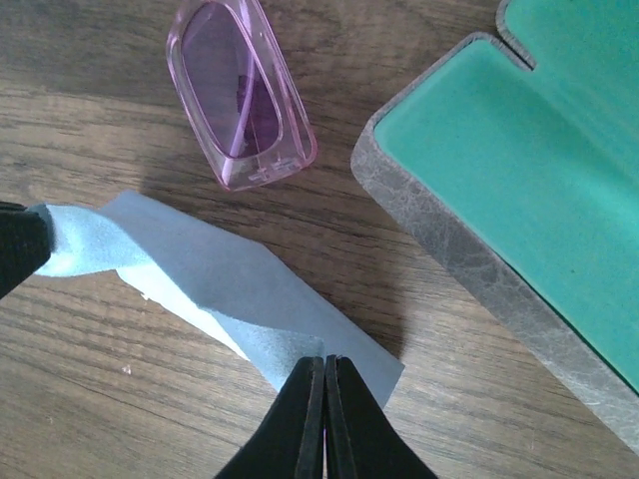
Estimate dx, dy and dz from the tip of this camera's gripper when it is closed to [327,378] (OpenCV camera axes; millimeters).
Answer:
(1, -5, -13)

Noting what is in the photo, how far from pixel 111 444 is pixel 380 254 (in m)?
0.198

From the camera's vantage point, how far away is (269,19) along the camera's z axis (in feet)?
0.482

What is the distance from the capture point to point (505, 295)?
97 mm

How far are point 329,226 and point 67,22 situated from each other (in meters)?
0.146

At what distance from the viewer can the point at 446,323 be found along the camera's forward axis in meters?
0.157

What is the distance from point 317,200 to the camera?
15.9cm

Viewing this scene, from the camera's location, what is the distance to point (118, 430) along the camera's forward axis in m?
0.222

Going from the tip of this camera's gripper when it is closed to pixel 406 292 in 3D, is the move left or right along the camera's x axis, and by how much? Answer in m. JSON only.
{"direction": "right", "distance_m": 0.035}

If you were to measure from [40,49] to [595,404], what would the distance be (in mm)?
248

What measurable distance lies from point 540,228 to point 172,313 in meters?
0.163

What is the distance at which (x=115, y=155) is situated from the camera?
0.585 ft

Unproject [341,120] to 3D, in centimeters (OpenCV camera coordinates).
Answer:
(0.9, -4.6, 14.9)

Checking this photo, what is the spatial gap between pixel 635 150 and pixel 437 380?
0.109 meters

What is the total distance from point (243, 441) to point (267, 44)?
0.605 feet

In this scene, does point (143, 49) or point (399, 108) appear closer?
point (399, 108)

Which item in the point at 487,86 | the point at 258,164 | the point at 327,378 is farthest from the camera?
the point at 258,164

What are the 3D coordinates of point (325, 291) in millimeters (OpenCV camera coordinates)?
(4, 22, 167)

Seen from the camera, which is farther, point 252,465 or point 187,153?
point 187,153

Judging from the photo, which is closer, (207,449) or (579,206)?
(579,206)

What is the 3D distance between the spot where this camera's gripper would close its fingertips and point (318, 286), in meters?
0.074

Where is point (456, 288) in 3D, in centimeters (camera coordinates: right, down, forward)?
(5.5, 1.9, 15.3)

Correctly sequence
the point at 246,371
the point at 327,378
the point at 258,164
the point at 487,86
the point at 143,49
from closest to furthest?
the point at 327,378 → the point at 487,86 → the point at 258,164 → the point at 143,49 → the point at 246,371

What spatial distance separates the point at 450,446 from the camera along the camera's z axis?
170mm

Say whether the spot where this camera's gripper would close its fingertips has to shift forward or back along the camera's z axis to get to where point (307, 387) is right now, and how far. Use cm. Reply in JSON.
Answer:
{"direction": "back", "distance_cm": 1.9}

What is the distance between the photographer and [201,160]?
168 millimetres

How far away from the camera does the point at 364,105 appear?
145mm
